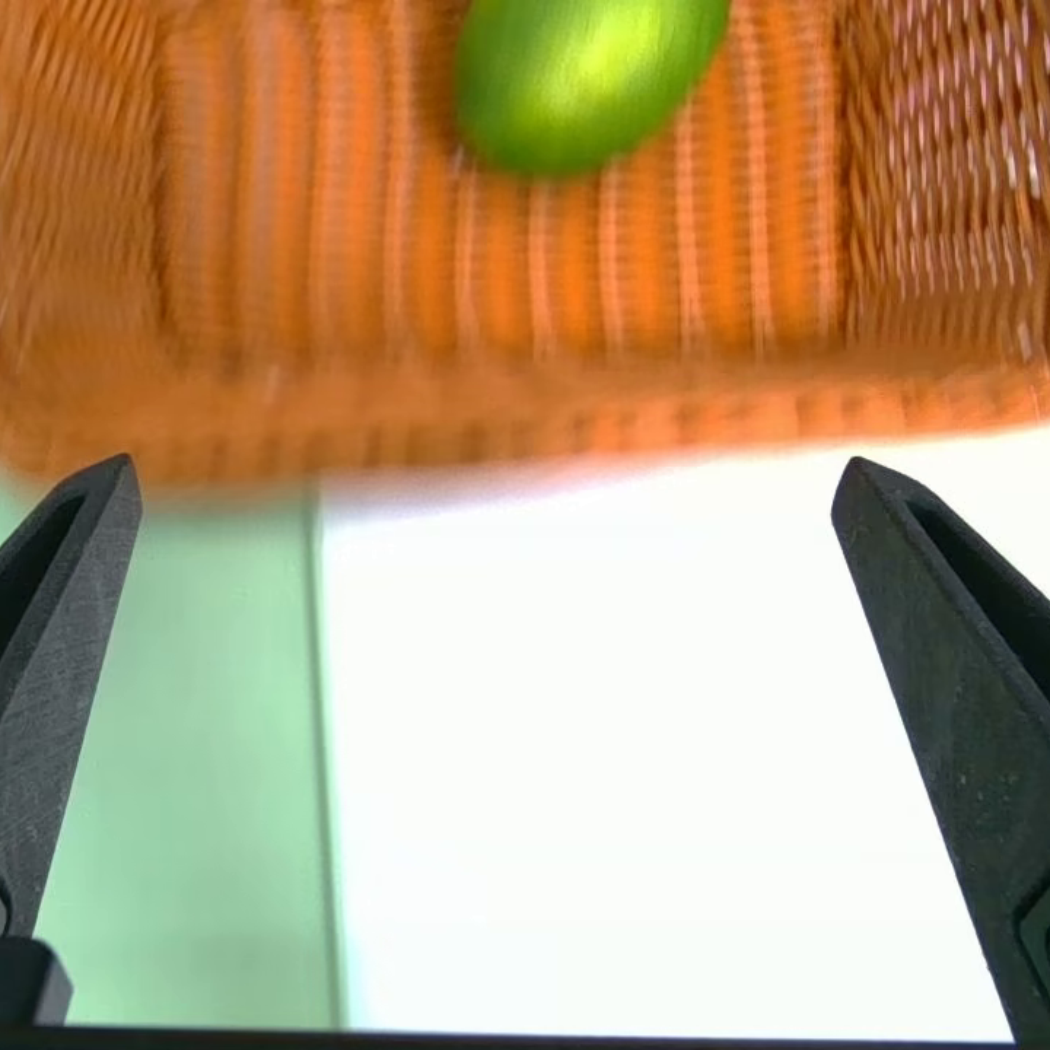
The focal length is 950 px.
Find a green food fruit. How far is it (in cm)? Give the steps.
Location: (578, 67)
Opposite edges: (457, 88), (693, 88)
Span in the image = 693 - 457 = 236 px
True span: about 7.4 cm
Depth = focal length * true span / span in the image = 950 * 7.4 / 236 = 29.8 cm
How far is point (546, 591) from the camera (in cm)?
31.2
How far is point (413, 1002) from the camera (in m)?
0.308
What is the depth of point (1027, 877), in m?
0.080
